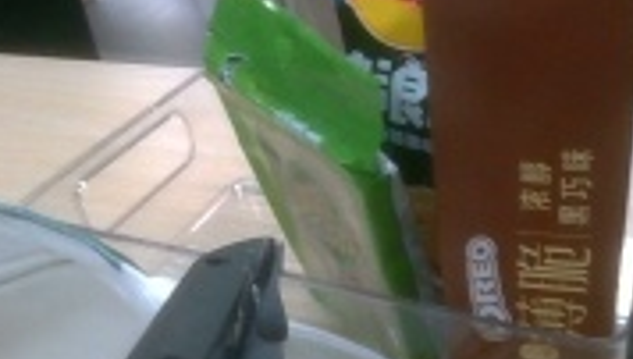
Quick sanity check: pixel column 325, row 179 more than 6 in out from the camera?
Yes.
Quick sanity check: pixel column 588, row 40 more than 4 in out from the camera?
Yes.
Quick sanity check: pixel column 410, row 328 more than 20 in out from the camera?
No.
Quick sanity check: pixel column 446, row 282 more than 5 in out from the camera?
Yes.
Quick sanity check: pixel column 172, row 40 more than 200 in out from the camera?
No.
